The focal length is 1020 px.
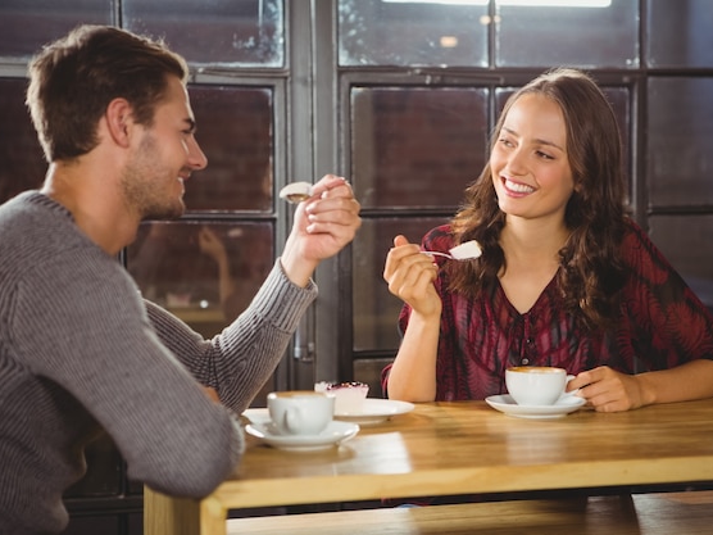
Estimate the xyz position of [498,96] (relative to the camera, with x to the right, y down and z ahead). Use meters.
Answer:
(0.41, -0.49, 2.93)

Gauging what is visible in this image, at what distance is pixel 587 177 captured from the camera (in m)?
2.32

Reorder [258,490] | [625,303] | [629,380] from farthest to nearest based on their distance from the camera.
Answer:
[625,303]
[629,380]
[258,490]

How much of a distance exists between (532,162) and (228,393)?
0.87 metres

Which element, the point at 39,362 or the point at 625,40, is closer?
the point at 39,362

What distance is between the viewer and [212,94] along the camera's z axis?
9.24 feet

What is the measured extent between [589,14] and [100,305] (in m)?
2.13

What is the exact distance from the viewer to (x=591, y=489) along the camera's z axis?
221 centimetres

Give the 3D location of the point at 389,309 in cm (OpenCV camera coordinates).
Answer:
(9, 12, 292)

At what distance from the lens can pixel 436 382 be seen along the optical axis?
7.36ft

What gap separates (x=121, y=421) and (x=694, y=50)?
2.32 m

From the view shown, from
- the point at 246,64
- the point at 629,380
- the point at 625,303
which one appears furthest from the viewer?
the point at 246,64

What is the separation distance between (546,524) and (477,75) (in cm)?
145

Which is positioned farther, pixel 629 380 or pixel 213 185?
pixel 213 185

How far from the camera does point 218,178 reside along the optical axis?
9.37 feet

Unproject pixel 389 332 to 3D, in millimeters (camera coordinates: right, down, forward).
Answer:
(94, 189, 2929)

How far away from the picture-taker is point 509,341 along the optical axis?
2.21m

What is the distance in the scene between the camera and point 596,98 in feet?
7.62

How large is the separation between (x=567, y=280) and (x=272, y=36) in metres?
1.14

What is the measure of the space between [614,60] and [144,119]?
5.95 ft

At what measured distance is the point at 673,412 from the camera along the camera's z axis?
5.99 ft

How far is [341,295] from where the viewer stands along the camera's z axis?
2.85 m
